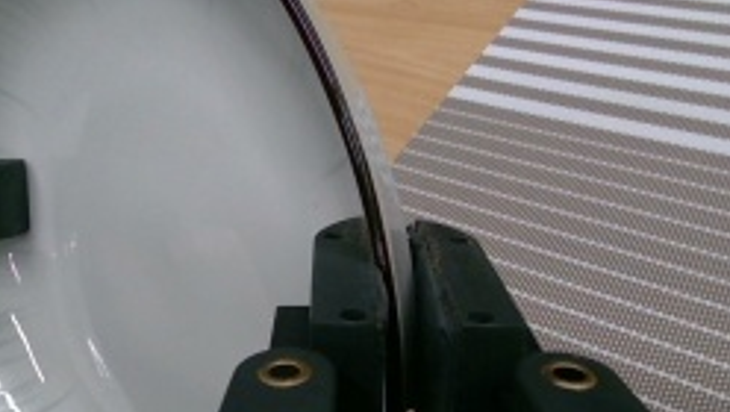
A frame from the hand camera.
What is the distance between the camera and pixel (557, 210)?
30 centimetres.
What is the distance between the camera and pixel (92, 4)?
16 centimetres.
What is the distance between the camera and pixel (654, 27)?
39 centimetres.
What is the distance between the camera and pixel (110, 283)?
18 centimetres.
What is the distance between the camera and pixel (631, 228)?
28 centimetres.
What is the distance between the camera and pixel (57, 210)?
18 centimetres.
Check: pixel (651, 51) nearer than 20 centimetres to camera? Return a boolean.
False
